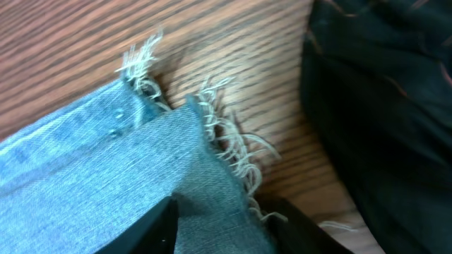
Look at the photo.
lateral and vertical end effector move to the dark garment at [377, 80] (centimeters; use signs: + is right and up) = [5.1, 5.4]
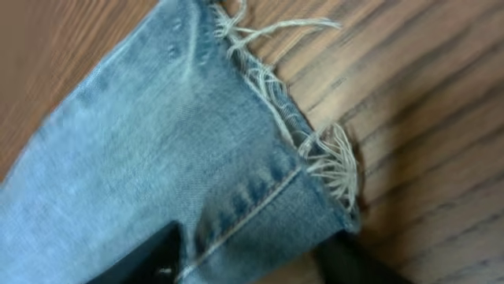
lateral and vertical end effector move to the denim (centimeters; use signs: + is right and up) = [-4.3, 1.6]
